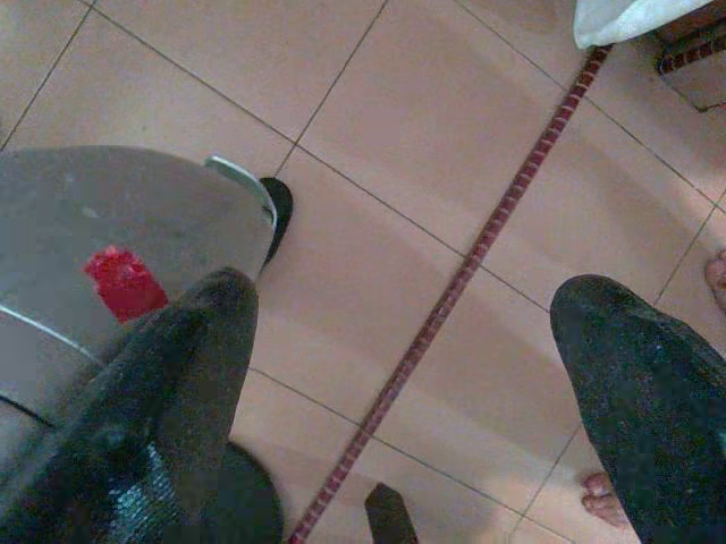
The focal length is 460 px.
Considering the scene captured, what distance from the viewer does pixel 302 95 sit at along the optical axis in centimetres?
60.6

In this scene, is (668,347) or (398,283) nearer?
(668,347)

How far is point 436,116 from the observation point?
2.084 ft

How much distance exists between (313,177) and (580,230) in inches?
15.95

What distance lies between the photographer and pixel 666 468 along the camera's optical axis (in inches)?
2.60

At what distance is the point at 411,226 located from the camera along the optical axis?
2.155 feet

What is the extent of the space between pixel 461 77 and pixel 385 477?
60.0 centimetres

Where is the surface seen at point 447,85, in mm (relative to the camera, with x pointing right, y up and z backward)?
(115, 247, -628)

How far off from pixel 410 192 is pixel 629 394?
1.929 ft

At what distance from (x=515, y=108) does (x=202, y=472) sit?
2.209 ft

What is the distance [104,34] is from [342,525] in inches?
29.94

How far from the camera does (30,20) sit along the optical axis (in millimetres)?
549

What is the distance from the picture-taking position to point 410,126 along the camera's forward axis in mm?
633

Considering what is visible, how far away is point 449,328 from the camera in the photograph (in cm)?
68.5

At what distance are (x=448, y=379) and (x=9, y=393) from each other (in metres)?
0.655

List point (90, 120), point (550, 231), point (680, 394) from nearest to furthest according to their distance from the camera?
point (680, 394), point (90, 120), point (550, 231)

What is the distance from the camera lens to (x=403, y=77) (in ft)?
2.032

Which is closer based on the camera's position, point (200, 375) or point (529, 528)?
point (200, 375)

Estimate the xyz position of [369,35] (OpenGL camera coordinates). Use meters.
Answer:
(0.008, 0.305, -0.606)

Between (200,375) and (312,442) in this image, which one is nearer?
(200,375)

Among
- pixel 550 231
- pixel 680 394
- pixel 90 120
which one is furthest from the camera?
pixel 550 231

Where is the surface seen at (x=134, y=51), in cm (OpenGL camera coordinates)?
(-28.7, 26.9, -57.2)

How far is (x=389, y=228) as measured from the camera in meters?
0.655
